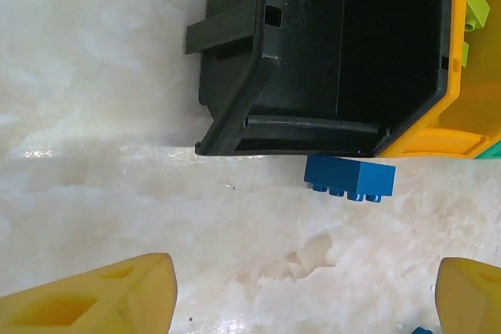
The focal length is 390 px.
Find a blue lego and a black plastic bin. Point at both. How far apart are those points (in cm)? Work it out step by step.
Blue lego: at (365, 179), depth: about 22.5 cm
Black plastic bin: at (321, 40), depth: about 25.9 cm
Gap across the image: about 9.1 cm
Depth gap = 25.9 - 22.5 = 3.4 cm
Straight-line distance = sqrt(gap across the image^2 + depth gap^2) = sqrt(9.1^2 + 3.4^2) = 9.7 cm
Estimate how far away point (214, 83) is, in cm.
19.3
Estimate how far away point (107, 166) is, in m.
0.18
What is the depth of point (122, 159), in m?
0.19
